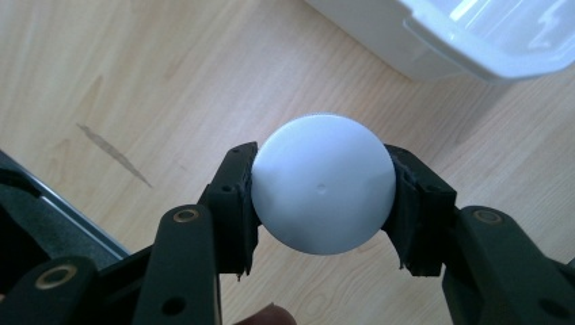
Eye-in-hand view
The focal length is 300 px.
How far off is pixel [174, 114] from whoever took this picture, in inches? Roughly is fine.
10 inches
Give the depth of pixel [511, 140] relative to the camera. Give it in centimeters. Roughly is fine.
22 centimeters
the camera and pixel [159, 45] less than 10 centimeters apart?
No
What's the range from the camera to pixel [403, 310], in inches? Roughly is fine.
10 inches
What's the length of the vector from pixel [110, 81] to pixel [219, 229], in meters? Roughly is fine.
0.25 meters
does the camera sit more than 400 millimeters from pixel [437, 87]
No
